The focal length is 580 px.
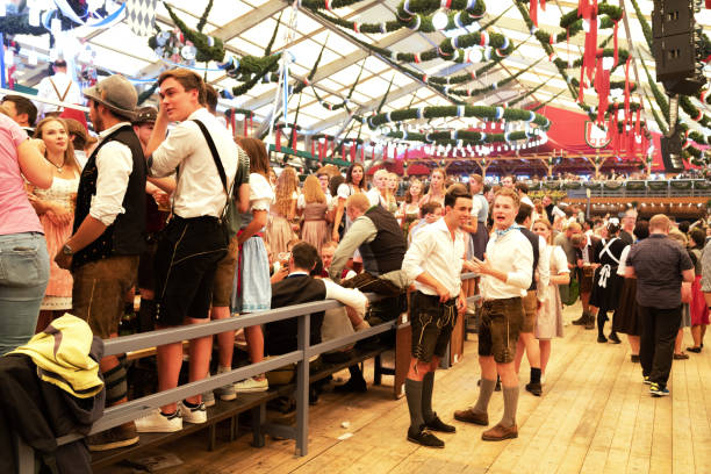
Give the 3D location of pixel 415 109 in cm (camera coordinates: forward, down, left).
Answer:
(1523, -331, -156)

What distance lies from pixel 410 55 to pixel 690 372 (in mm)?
8912

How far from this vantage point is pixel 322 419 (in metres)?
3.87

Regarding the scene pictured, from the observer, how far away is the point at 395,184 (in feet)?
20.7

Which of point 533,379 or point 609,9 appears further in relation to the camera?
point 609,9

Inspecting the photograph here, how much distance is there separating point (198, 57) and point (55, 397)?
7.90 meters

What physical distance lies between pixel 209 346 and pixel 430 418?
1.68m

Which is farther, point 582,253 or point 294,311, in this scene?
point 582,253

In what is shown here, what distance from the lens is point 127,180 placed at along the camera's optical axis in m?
2.20

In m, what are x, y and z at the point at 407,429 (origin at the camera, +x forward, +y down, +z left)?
(3.76, 1.24, -0.33)

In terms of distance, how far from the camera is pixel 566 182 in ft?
83.4

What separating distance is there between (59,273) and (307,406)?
145cm

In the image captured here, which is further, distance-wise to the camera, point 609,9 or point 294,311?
point 609,9

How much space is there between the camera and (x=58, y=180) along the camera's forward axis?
273 cm

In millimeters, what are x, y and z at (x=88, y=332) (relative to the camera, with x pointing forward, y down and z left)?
(1849, 303, 843)

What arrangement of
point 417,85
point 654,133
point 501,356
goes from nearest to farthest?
point 501,356
point 417,85
point 654,133

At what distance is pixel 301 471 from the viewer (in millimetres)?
3049

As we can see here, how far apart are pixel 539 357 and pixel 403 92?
2092cm

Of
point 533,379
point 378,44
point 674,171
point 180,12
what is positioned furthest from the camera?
point 378,44

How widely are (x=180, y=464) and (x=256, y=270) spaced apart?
1.08 m

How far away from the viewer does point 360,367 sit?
4.59 meters

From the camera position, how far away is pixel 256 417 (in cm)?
331

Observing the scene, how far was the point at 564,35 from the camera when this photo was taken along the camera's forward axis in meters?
9.48
